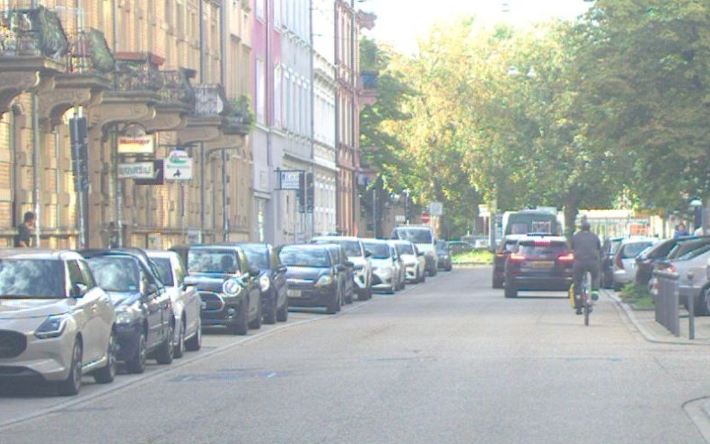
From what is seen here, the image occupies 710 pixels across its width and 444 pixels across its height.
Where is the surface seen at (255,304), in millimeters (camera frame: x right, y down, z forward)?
(-1585, 1310, 48840)

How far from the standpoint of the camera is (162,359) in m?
35.8

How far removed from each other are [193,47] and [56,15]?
23303 mm

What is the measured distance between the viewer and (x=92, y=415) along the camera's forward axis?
86.0ft

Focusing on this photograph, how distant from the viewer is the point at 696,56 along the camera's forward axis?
70.6 metres

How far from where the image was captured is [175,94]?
2556 inches

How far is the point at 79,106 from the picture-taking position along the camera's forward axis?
5835cm

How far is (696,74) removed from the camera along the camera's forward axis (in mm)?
64348

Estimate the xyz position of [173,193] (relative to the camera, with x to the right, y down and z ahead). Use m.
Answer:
(-4.24, -0.67, 71.92)

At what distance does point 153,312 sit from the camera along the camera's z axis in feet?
117

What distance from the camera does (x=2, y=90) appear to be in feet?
167

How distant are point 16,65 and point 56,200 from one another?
17.1 feet

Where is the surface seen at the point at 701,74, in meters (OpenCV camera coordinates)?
(7.23, -3.06, 64.33)

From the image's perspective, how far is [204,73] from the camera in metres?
77.8
